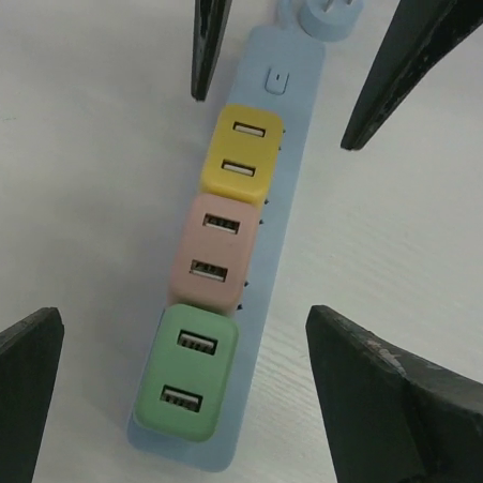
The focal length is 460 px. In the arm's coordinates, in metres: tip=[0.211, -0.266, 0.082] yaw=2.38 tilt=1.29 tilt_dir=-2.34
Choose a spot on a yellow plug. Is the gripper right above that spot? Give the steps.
Yellow plug: pixel (238, 170)
Going straight down, the gripper lands at: (184, 316)
Gap right in the image ≈ 0.020 m
Gap up in the image ≈ 0.055 m
Image right, in the arm's axes = (cos(yaw), sin(yaw)) = (cos(2.38), sin(2.38)) = (-0.724, 0.690)
Image up, in the arm's axes = (-sin(yaw), cos(yaw)) = (-0.690, -0.724)
Move = gap right · image right + gap up · image up = 0.020 · (-0.724, 0.690) + 0.055 · (-0.690, -0.724) = (-0.052, -0.026) m
Target = tip + move = (0.211, -0.266) + (-0.052, -0.026) = (0.159, -0.292) m
Length of the move = √((-0.052)² + (-0.026)²) = 0.058 m
Lined up (within 0.02 m)? 0.058 ≥ 0.02, so no
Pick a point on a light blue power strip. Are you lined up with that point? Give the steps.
Light blue power strip: pixel (285, 54)
Going straight down, the gripper lands at: (184, 316)
Gap right in the image ≈ 0.056 m
Gap up in the image ≈ 0.157 m
Image right, in the arm's axes = (cos(yaw), sin(yaw)) = (cos(2.38), sin(2.38)) = (-0.724, 0.690)
Image up, in the arm's axes = (-sin(yaw), cos(yaw)) = (-0.690, -0.724)
Move = gap right · image right + gap up · image up = 0.056 · (-0.724, 0.690) + 0.157 · (-0.690, -0.724) = (-0.149, -0.075) m
Target = tip + move = (0.211, -0.266) + (-0.149, -0.075) = (0.062, -0.341) m
Length of the move = √((-0.149)² + (-0.075)²) = 0.167 m
Lined up (within 0.02 m)? 0.167 ≥ 0.02, so no
